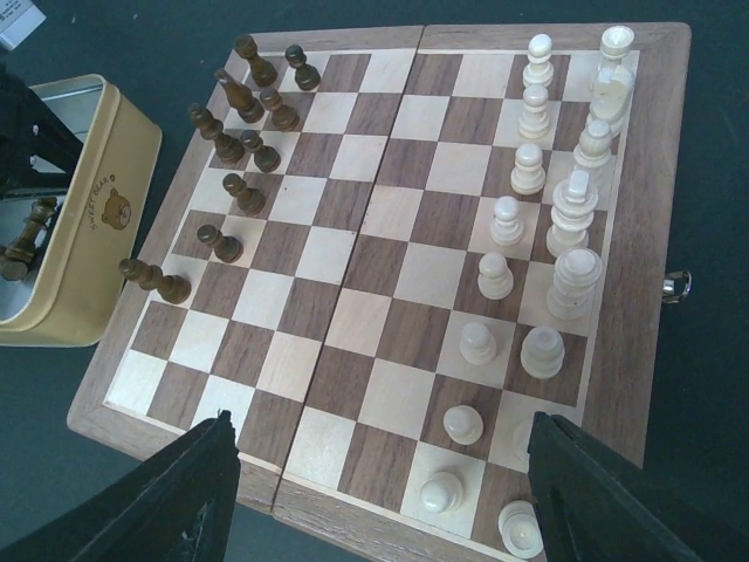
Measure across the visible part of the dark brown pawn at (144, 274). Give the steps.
Physical size ≈ 4.2 cm
Edge pixels: (120, 262), (188, 296)
Size in the image = √((188 - 120)² + (296 - 262)²) = 76 px
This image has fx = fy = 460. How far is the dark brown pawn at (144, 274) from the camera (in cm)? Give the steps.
Distance = focal length · physical size / size in the image = 460 · 4.2 / 76 = 25.4 cm
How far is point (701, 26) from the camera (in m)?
0.255
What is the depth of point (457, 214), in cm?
23.2
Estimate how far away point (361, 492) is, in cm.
19.9
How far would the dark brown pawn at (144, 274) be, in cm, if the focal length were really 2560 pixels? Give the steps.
Distance = focal length · physical size / size in the image = 2560 · 4.2 / 76 = 141.5 cm
